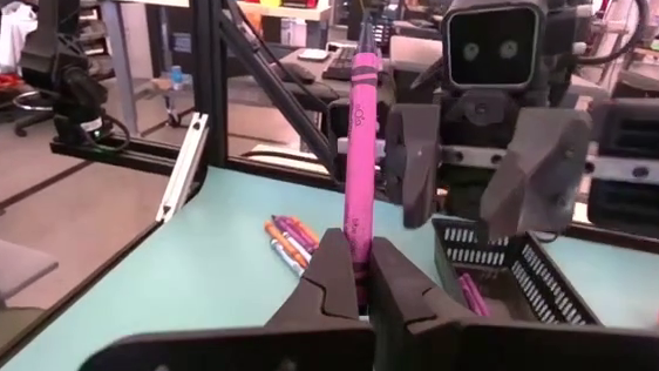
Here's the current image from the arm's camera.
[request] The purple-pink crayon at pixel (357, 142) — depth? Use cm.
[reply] approx. 10.5 cm
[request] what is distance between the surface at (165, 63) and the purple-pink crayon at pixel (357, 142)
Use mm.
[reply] approx. 2941 mm
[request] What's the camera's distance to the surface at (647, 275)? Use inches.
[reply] approx. 18.4 in
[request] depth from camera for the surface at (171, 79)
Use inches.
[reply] approx. 99.9 in
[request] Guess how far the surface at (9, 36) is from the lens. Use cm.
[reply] approx. 223.2 cm
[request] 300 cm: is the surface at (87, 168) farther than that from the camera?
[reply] no
